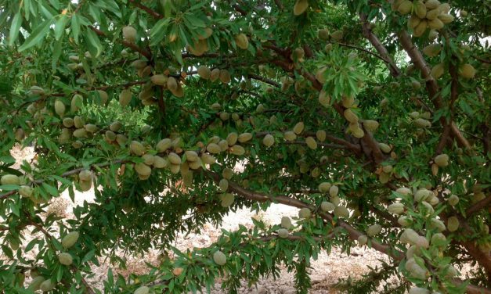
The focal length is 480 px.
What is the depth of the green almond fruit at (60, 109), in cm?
124.5
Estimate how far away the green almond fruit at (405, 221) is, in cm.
101.5
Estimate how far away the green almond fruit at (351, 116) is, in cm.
135.1
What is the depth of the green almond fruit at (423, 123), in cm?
156.3
